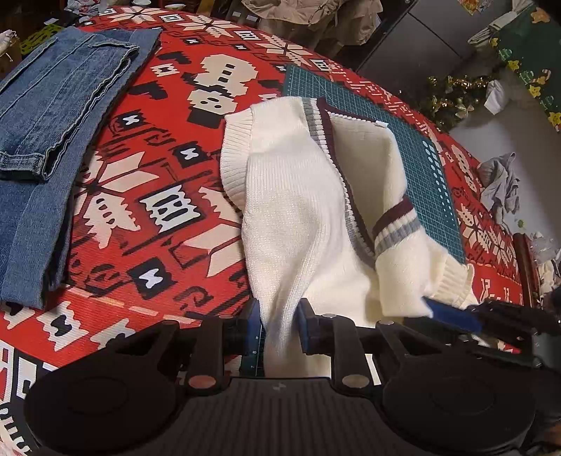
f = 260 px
I'm wondering how far the surface at (317, 62) is from the surface at (440, 203). Measure in centimeters. Roughly is fine.
29 centimetres.

I'm wondering how far the surface at (428, 52) is from the surface at (238, 204). Measure in centimeters. Roughly is fine.
160 centimetres.

I'm wondering how far the surface at (155, 420) is from the surface at (421, 220). Measure in centimeters. Roughly is fine.
32 centimetres.

